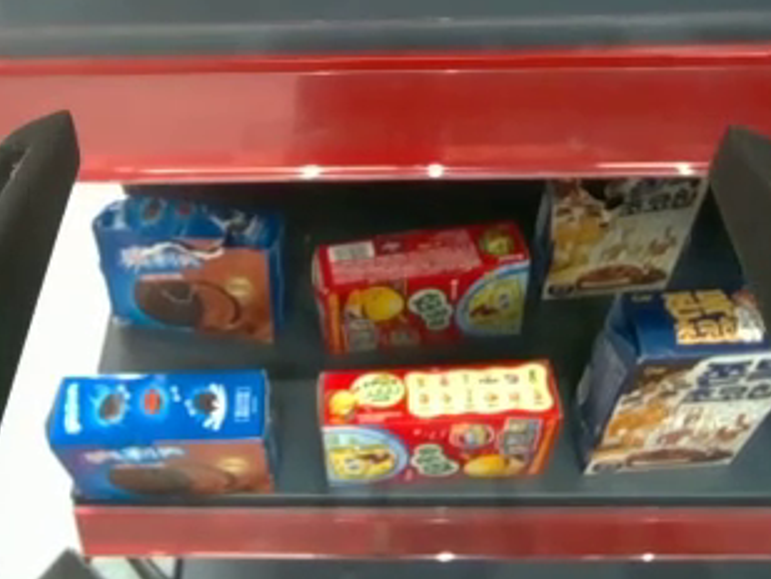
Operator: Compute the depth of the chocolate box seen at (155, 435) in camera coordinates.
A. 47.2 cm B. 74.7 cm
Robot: A. 47.2 cm
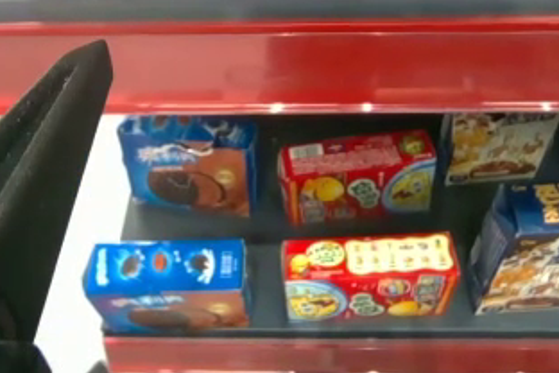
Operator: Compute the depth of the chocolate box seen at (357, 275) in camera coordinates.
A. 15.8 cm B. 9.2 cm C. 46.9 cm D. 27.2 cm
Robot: C. 46.9 cm
